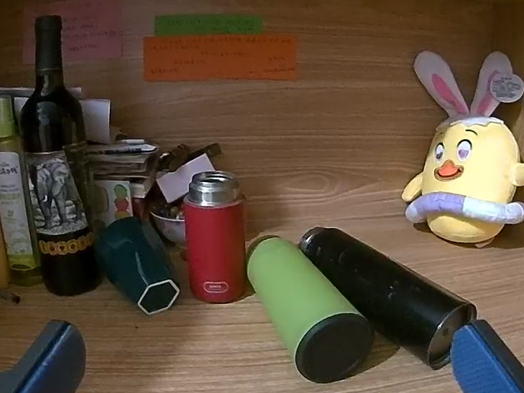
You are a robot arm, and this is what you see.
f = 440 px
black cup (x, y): (387, 295)
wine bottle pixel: (57, 165)
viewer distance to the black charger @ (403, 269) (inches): Not in frame
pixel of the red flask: (212, 237)
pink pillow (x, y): No pink pillow in view
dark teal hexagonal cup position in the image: (138, 264)
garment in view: No
